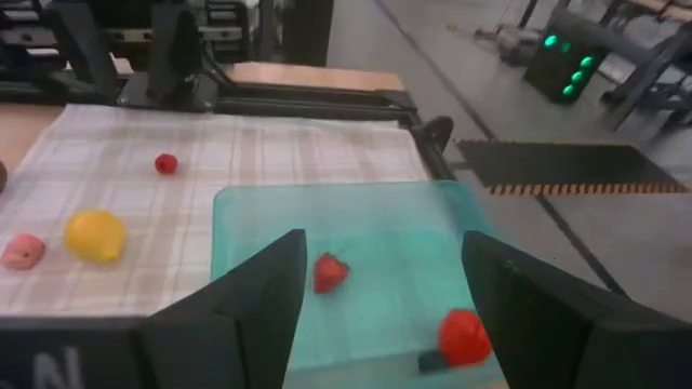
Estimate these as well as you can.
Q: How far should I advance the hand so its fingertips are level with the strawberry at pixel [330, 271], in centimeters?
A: 17.7 cm along the approach axis.
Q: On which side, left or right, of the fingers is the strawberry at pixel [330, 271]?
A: Left, that's it.
